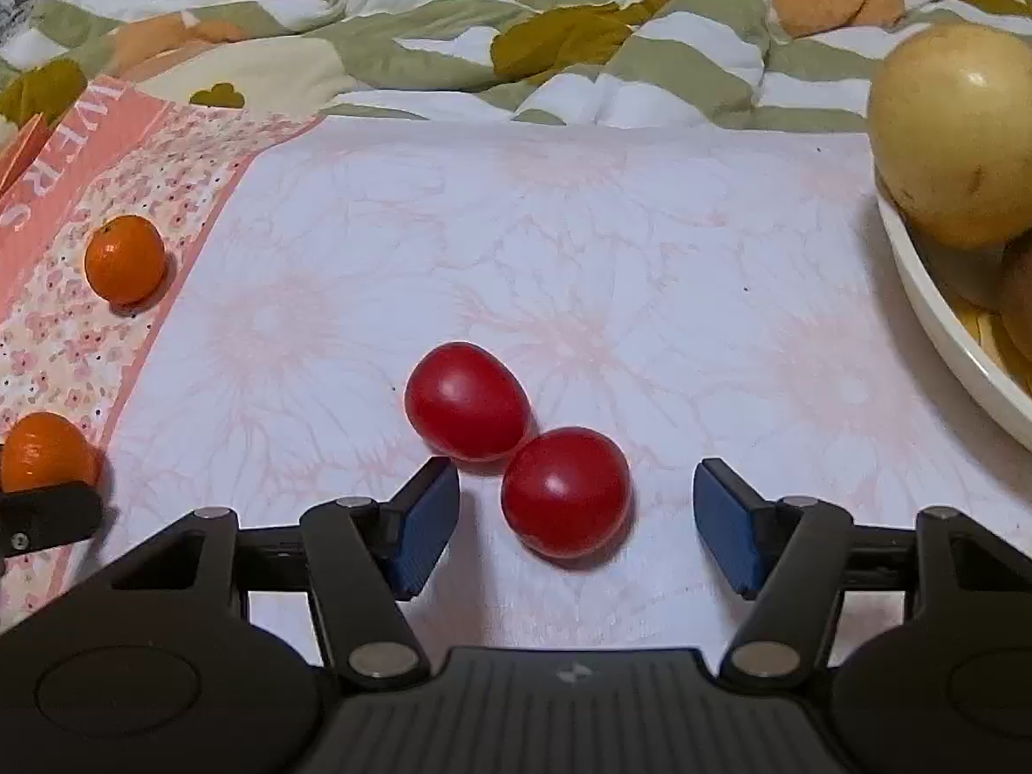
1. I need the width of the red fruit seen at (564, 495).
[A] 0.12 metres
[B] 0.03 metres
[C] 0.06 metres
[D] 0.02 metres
B
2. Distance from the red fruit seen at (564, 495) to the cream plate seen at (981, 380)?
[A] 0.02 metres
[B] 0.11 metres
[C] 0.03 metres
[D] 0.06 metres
B
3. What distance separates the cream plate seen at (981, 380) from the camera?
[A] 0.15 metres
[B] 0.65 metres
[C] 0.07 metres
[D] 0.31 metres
A
